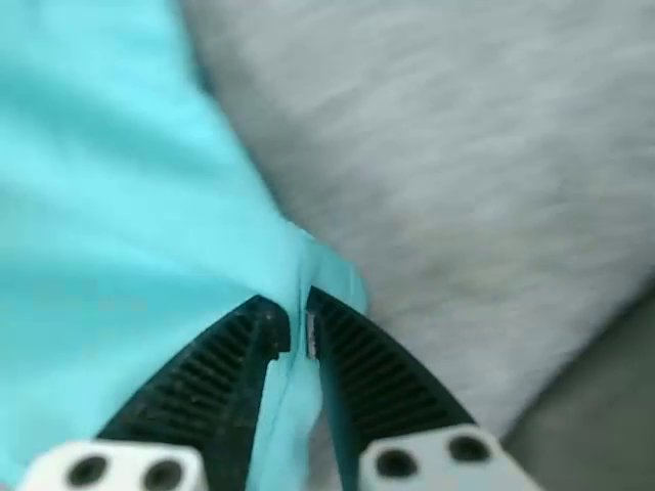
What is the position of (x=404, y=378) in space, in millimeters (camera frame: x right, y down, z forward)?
(17, 29, 97)

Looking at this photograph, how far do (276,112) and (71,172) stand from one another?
0.219 ft

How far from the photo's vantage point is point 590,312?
0.17 metres

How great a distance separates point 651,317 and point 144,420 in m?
0.16

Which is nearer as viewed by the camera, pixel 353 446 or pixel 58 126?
pixel 353 446

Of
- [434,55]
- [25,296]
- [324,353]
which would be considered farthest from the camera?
[25,296]

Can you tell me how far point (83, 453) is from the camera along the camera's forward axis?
0.07 m

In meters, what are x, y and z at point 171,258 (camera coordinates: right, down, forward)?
(-0.049, 0.006, 0.152)

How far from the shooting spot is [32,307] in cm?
15.8

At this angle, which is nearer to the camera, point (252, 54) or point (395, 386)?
point (395, 386)

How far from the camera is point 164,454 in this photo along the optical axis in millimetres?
74

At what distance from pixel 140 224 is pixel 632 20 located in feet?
0.52

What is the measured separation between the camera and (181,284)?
155 millimetres

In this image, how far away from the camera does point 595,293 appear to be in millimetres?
162

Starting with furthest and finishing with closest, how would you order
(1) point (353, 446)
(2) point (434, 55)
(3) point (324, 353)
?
(2) point (434, 55)
(3) point (324, 353)
(1) point (353, 446)

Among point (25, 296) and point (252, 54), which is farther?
point (25, 296)

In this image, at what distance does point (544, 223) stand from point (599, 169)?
0.02m

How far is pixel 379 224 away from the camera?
6.04 inches

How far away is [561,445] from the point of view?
0.543ft

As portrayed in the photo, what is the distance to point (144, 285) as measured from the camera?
0.16 metres

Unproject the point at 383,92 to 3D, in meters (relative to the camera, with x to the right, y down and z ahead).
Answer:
(0.018, -0.044, 0.138)

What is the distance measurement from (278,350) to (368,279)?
4.8 cm

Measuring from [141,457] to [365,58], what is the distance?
11.3 cm
